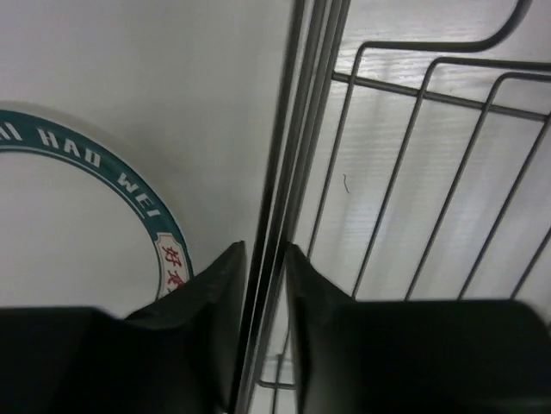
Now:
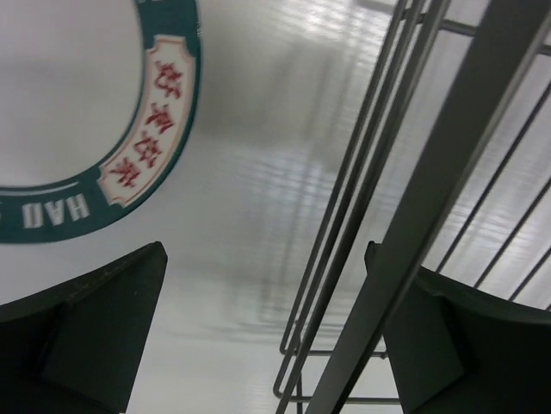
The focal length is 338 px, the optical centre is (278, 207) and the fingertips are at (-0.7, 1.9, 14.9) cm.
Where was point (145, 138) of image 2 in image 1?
[170, 292]
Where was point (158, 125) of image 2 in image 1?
[175, 283]
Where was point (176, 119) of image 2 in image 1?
[183, 279]
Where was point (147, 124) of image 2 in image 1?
[169, 283]
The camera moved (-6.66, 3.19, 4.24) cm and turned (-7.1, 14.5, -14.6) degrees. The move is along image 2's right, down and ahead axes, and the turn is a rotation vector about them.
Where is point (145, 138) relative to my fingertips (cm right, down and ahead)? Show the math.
Match in image 1: (170, 292)
Lens distortion: small
With the camera's turn undone = (170, 292) rotated by (7.1, -14.5, 14.6) degrees = (54, 212)
Shift in x = 54 − 145 = -91 px
Pixels from centre = 54 − 278 = -224 px
Depth = (focal length × move right − pixels from centre × move ahead) / shift = (338 × (-6.66) − (-224) × 4.24) / (-91) = (-2251.08 − (-949.76)) / (-91) = -1301.32 / (-91) = 14.3 cm
Right of the camera = (x − centre x) × depth / focal length = (145 − 278) × 14.3 / 338 = -5.6 cm
Down from the camera = (y − centre y) × depth / focal length = (138 − 207) × 14.3 / 338 = -2.9 cm
From the fingertips = (right, down, depth) − fingertips = (-5.6, -2.9, 14.3) − (-0.7, 1.9, 14.9) = (-4.9, -4.8, -0.6) cm
Between the fingers? no
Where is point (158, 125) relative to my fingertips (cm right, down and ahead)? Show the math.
Match in image 1: (175, 283)
Lens distortion: small
With the camera's turn undone = (175, 283) rotated by (7.1, -14.5, 14.6) degrees = (62, 204)
Shift in x = 62 − 158 = -96 px
Pixels from centre = 62 − 278 = -216 px
Depth = (focal length × move right − pixels from centre × move ahead) / shift = (338 × (-6.66) − (-216) × 4.24) / (-96) = (-2251.08 − (-915.84)) / (-96) = -1335.24 / (-96) = 13.9 cm
Right of the camera = (x − centre x) × depth / focal length = (158 − 278) × 13.9 / 338 = -4.9 cm
Down from the camera = (y − centre y) × depth / focal length = (125 − 207) × 13.9 / 338 = -3.4 cm
From the fingertips = (right, down, depth) − fingertips = (-4.9, -3.4, 13.9) − (-0.7, 1.9, 14.9) = (-4.2, -5.3, -1.0) cm
Between the fingers? no
